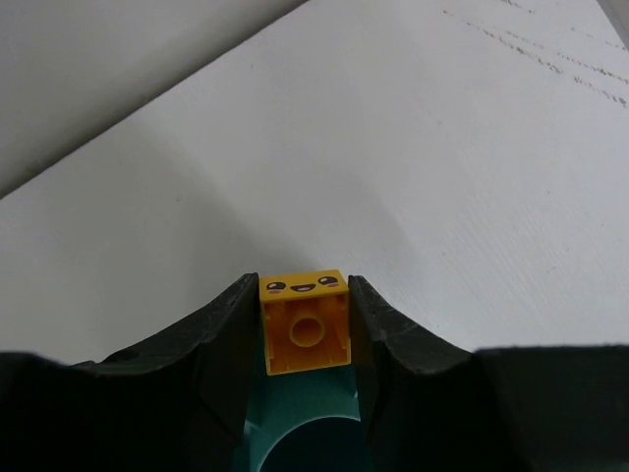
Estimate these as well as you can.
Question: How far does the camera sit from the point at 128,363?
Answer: 6.7 cm.

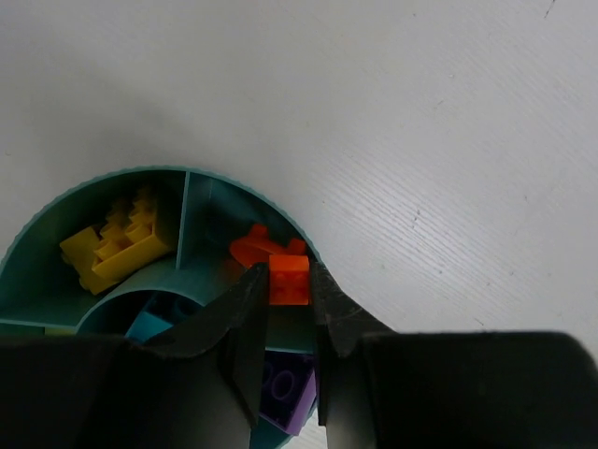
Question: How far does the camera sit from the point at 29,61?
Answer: 22.1 cm.

